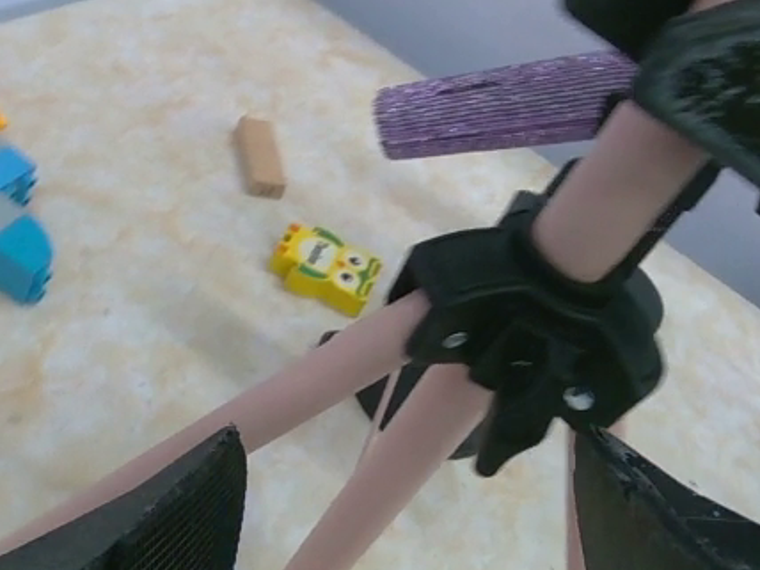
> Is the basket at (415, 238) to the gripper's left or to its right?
not visible
